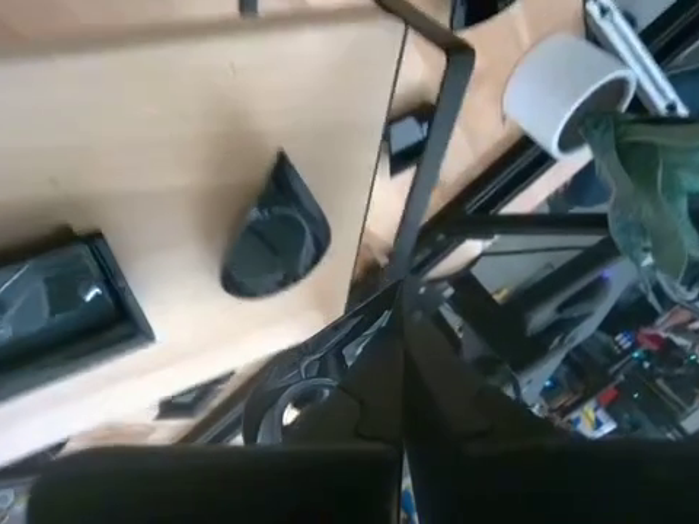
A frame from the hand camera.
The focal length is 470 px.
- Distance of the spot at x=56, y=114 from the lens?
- The distance from the camera to the spot at x=56, y=114 is 12.5 centimetres.
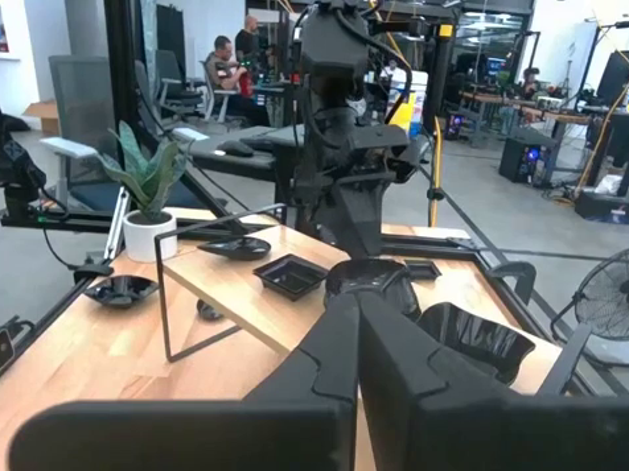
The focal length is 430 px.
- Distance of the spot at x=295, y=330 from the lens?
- The distance from the camera to the spot at x=295, y=330 is 39.5 centimetres.
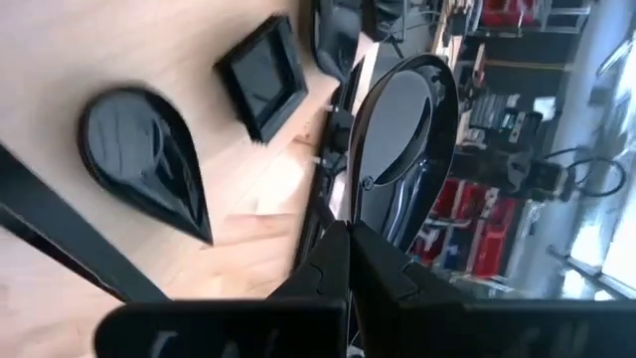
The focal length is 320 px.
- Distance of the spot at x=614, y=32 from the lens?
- The distance from the camera to the spot at x=614, y=32 is 357.7 centimetres.
